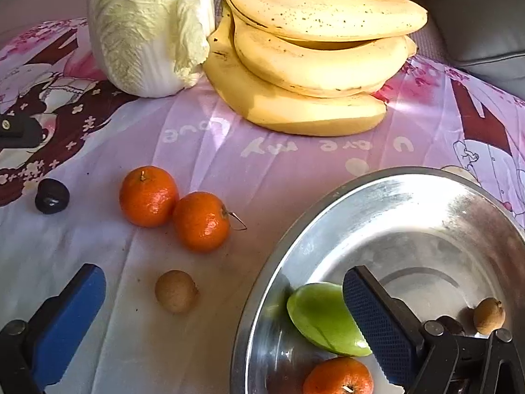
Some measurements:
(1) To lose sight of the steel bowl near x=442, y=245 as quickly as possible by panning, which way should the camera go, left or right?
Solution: left
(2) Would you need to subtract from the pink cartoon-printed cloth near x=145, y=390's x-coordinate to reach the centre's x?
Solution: no
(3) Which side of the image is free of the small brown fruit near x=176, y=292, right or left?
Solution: right
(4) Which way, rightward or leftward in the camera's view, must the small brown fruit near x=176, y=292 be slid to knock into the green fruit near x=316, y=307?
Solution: rightward
